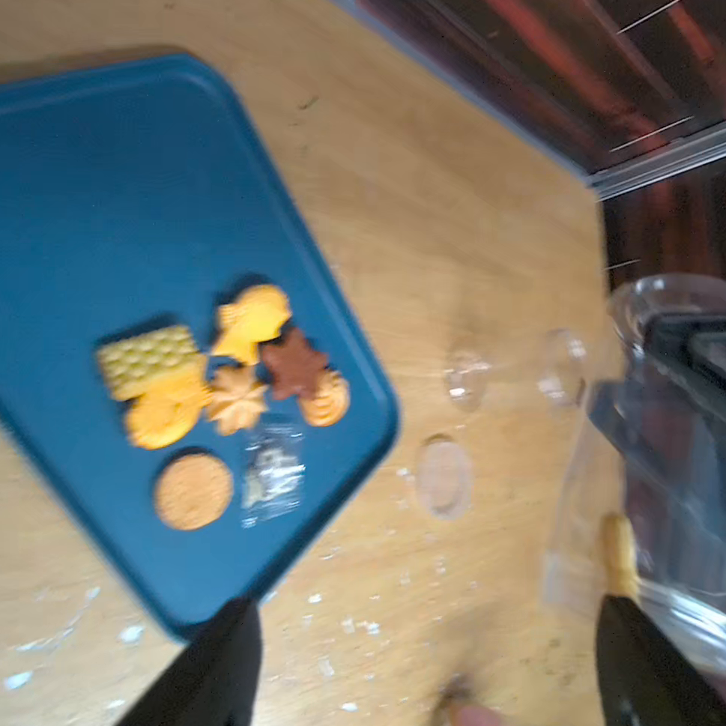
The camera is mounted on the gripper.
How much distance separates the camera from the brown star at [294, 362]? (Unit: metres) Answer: Looks like 0.360 metres.
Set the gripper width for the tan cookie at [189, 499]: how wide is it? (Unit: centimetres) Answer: It's about 4.5 centimetres across.
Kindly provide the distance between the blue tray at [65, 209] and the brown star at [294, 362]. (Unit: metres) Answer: 0.159 metres
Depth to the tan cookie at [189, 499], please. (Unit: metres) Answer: That's 0.305 metres.
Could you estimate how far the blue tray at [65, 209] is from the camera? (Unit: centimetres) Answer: Roughly 28.6 centimetres from the viewpoint.
